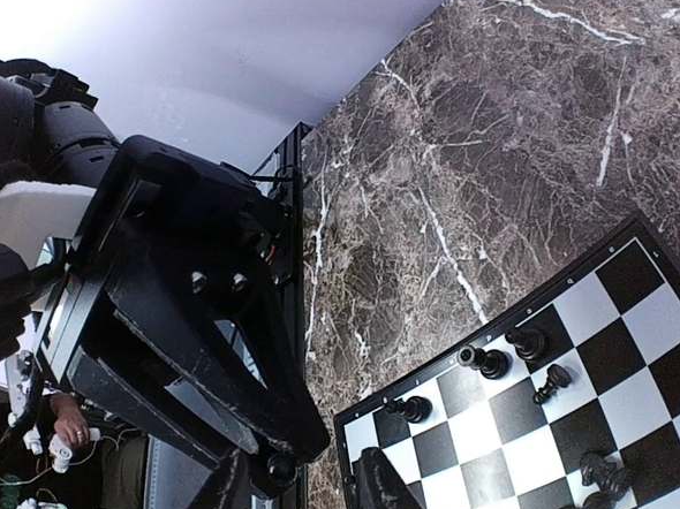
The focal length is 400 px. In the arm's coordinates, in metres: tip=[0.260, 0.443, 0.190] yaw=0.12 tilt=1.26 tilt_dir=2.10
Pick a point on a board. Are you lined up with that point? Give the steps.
Board: pixel (492, 457)
Spot straight below the gripper: (531, 463)
Gap right in the picture ≈ -0.024 m
Gap up in the picture ≈ 0.010 m
Picture right, in the arm's axes = (cos(yaw), sin(yaw)) = (cos(0.12), sin(0.12)) = (0.993, 0.120)
Picture up, in the arm's axes = (-sin(yaw), cos(yaw)) = (-0.120, 0.993)
Move = gap right × picture right + gap up × picture up = -0.024 × (0.993, 0.120) + 0.010 × (-0.120, 0.993) = (-0.025, 0.007) m
Goal = tip + move = (0.260, 0.443) + (-0.025, 0.007) = (0.235, 0.450) m
Distance to move = √((-0.025)² + 0.007²) = 0.026 m
Lined up (within 0.02 m)? 0.026 ≥ 0.02, so no
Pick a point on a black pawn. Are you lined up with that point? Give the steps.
Black pawn: pixel (559, 379)
Spot straight below the gripper: (531, 463)
Gap right in the picture ≈ 0.029 m
Gap up in the picture ≈ 0.040 m
Picture right, in the arm's axes = (cos(yaw), sin(yaw)) = (cos(0.12), sin(0.12)) = (0.993, 0.120)
Picture up, in the arm's axes = (-sin(yaw), cos(yaw)) = (-0.120, 0.993)
Move = gap right × picture right + gap up × picture up = 0.029 × (0.993, 0.120) + 0.040 × (-0.120, 0.993) = (0.024, 0.043) m
Goal = tip + move = (0.260, 0.443) + (0.024, 0.043) = (0.284, 0.486) m
Distance to move = √(0.024² + 0.043²) = 0.049 m
Lined up (within 0.02 m)? 0.049 ≥ 0.02, so no
